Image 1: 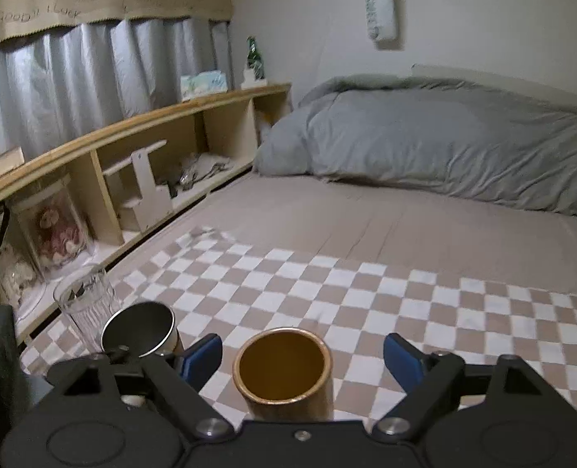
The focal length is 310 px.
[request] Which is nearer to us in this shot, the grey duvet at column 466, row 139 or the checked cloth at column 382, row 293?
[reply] the checked cloth
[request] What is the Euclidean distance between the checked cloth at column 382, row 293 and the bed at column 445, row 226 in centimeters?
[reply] about 41.9 cm
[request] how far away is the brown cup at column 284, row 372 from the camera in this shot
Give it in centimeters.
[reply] about 23.4 cm
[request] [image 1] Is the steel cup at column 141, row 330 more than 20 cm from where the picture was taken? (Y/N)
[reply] Y
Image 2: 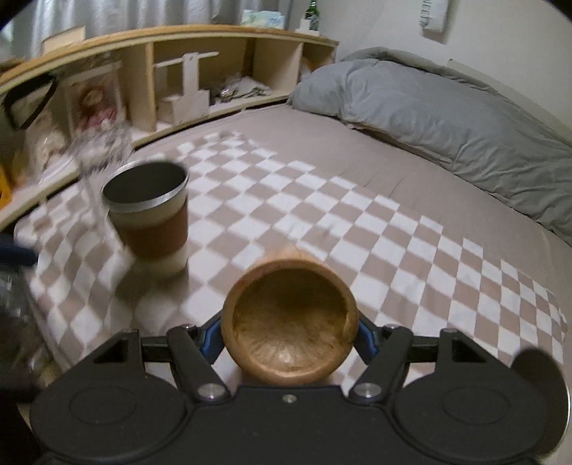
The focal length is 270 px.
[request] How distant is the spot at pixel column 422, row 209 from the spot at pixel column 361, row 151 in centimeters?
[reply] about 29.4 cm
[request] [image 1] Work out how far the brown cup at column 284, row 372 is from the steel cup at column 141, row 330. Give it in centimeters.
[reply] about 17.2 cm
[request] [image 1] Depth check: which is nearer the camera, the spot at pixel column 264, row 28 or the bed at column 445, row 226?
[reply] the bed at column 445, row 226
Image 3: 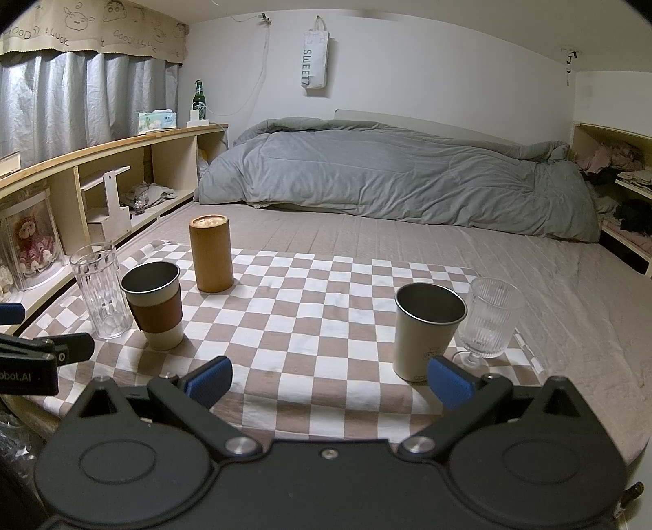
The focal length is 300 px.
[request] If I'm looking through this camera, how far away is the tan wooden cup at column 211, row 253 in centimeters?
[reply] about 47.1 cm
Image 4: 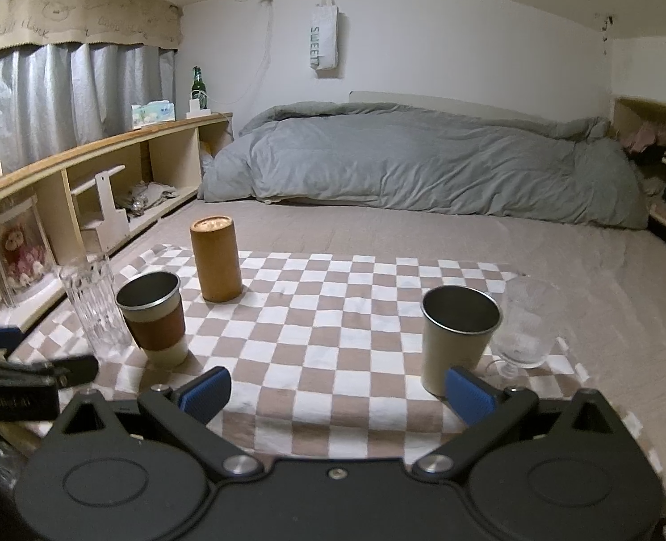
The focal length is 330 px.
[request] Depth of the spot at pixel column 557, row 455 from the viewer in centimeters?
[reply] about 4.8 cm
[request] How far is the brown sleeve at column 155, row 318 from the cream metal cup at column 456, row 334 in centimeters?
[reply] about 31.0 cm
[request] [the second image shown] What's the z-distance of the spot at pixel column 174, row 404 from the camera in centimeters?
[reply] about 4.7 cm
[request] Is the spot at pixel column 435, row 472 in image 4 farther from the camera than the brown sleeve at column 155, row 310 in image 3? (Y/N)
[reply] N
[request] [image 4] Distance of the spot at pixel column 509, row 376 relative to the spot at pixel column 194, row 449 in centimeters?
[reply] about 38.9 cm
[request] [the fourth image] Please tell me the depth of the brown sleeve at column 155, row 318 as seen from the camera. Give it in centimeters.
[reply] about 32.7 cm
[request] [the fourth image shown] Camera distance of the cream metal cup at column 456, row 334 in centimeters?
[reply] about 28.0 cm
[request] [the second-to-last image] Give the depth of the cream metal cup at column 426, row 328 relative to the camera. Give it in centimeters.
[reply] about 30.2 cm
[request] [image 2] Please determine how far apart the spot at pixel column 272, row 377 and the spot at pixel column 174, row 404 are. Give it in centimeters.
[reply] about 7.0 cm
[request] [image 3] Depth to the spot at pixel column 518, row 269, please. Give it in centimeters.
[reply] about 82.3 cm
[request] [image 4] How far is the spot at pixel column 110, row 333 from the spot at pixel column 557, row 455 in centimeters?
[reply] about 47.8 cm
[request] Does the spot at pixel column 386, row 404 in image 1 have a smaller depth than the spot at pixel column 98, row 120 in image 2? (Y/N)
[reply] Y
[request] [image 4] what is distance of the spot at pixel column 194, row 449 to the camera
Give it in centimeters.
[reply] about 5.7 cm
